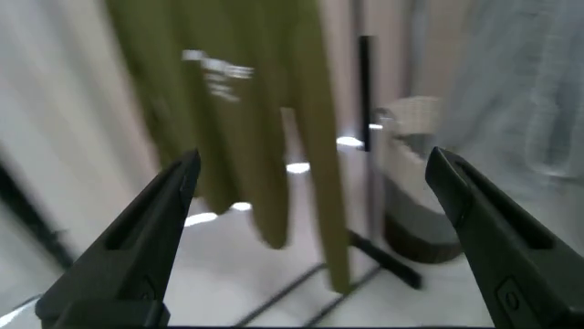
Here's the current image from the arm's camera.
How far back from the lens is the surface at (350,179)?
Looks like 56.9 inches.
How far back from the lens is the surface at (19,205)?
Looks like 16.9 inches.
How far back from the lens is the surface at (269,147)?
Looks like 19.1 inches.
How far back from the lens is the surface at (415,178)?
Looks like 30.7 inches.
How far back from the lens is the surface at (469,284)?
Looks like 35.5 inches.
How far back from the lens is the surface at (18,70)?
Looks like 34.3 inches.
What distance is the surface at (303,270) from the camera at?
It's about 41.4 inches away.
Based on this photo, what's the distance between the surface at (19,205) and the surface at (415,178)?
The distance is about 31.6 inches.
